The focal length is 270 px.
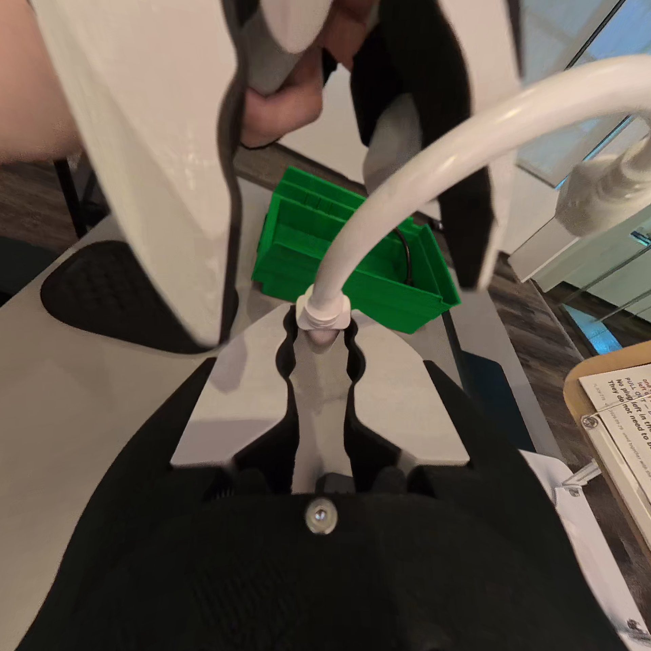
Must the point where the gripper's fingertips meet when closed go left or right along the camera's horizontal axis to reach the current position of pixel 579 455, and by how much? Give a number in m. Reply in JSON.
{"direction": "right", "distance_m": 1.464}

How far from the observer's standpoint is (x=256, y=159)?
2.19m

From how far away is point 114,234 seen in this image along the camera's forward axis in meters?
0.36

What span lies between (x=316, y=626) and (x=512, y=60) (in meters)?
0.13

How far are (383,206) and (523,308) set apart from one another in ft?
10.18

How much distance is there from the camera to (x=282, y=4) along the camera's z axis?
75 mm

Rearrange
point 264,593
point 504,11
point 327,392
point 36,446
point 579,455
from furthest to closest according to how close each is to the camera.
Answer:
point 579,455 > point 327,392 > point 36,446 > point 504,11 > point 264,593

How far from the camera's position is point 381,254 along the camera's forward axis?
1.856 ft

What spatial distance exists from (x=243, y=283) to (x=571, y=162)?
11.385 feet

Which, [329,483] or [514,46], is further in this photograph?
[329,483]

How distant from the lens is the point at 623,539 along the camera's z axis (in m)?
1.33

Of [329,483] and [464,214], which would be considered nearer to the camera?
[464,214]

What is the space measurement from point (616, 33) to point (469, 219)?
335.3cm

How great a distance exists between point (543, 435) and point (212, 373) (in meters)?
0.57

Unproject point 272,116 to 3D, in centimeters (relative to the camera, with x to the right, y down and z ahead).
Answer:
(-2.1, -8.5, 11.1)

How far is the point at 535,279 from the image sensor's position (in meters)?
3.10

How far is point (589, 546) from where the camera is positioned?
13.87 inches

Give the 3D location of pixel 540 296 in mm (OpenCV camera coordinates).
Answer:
(2290, -313, 2912)

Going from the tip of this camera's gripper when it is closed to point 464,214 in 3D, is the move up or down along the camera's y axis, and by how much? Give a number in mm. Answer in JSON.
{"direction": "up", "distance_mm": 25}

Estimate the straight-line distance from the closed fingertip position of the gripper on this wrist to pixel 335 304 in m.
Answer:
0.05

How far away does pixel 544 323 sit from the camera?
2530 millimetres

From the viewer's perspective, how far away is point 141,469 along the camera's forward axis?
0.202 ft

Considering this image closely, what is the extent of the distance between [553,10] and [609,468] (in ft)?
9.92

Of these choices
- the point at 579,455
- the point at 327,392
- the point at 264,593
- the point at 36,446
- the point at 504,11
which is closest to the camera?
the point at 264,593

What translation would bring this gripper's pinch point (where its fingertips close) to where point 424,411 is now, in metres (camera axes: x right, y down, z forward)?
(0.028, 0.030, -0.070)

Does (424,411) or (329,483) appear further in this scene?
(329,483)

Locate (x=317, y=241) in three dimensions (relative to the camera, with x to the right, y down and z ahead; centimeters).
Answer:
(-1.5, -16.3, 52.8)
